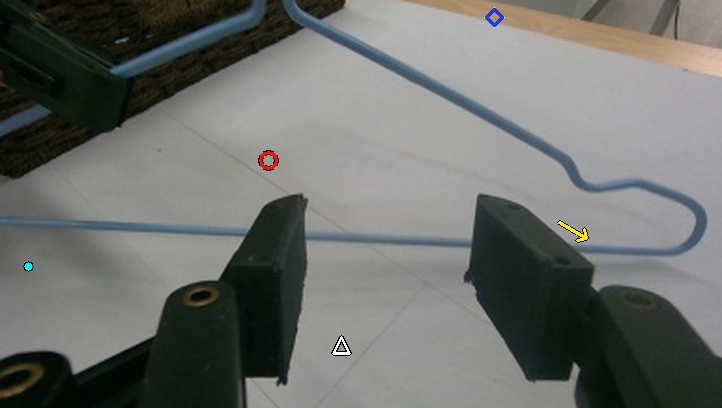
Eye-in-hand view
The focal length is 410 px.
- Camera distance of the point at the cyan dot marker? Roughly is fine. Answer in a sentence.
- The depth of the point at the cyan dot marker is 24cm.
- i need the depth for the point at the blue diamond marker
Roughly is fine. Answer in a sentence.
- The camera sees the point at the blue diamond marker at a depth of 47cm.
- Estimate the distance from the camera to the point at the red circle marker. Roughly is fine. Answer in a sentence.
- In camera coordinates, the point at the red circle marker has a depth of 29cm.
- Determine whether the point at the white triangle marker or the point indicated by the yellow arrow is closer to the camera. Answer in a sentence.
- When the point at the white triangle marker and the point indicated by the yellow arrow are compared by distance to the camera, the closer is the point at the white triangle marker.
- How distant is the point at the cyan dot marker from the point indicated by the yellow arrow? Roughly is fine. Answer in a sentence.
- The direct distance between the point indicated by the yellow arrow and the point at the cyan dot marker works out to 32cm.
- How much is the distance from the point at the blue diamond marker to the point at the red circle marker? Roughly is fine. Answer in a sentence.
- In the real scene, the point at the blue diamond marker and the point at the red circle marker are separated by 34cm, point to point.
